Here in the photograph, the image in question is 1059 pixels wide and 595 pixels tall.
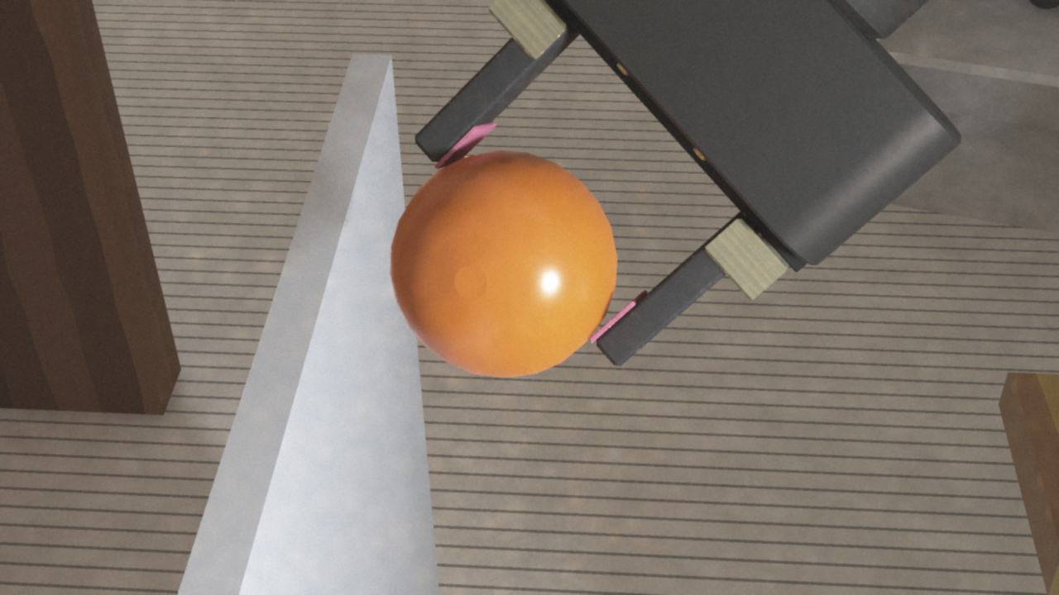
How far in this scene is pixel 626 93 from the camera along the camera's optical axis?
2.17m

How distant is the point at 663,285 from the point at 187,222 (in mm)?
1595

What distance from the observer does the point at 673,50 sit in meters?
0.41

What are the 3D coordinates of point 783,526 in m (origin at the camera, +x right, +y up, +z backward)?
(0.274, -0.248, -1.513)

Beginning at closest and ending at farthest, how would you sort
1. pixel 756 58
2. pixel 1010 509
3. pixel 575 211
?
pixel 756 58 < pixel 575 211 < pixel 1010 509

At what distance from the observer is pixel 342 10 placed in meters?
2.38

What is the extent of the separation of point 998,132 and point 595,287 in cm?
177.1

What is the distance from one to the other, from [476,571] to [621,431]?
0.26 m

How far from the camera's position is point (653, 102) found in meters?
0.43

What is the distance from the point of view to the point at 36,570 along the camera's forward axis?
148.1cm

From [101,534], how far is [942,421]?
958mm

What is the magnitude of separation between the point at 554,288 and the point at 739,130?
7.2 centimetres

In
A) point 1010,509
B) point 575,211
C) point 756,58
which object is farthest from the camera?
point 1010,509

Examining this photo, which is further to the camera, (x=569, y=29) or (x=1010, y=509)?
(x=1010, y=509)

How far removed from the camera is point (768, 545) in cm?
149.4

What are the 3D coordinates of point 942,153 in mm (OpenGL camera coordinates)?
(118, 41, -398)

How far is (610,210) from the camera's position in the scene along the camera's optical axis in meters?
1.95

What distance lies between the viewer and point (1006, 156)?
200.6 cm

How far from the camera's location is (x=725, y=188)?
0.43m

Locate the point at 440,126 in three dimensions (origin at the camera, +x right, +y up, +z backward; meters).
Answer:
(-0.028, 0.054, -0.442)

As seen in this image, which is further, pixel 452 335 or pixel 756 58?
pixel 452 335

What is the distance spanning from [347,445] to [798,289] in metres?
1.26
